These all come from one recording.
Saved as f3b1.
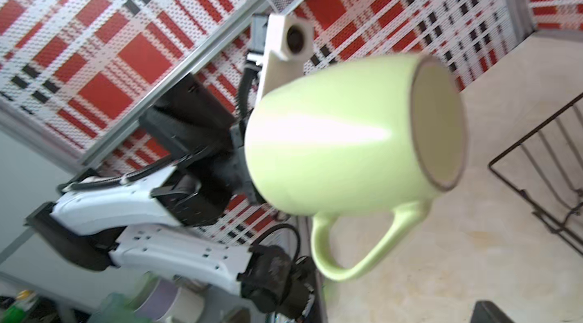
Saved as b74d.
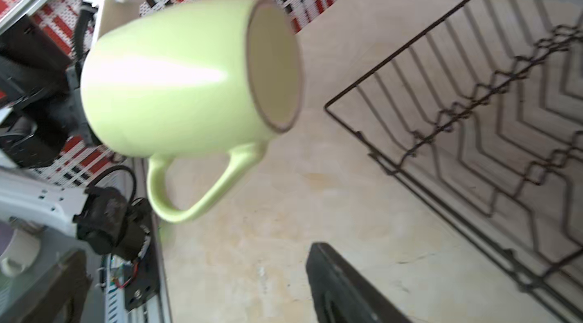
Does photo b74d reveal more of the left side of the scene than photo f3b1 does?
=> No.
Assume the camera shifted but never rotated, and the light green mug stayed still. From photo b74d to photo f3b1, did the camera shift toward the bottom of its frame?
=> No.
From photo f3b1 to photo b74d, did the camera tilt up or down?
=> Down.
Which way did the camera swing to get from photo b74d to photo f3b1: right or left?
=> Left.
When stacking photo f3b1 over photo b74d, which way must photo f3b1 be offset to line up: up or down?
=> Up.
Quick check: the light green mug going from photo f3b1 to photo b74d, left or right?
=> Left.
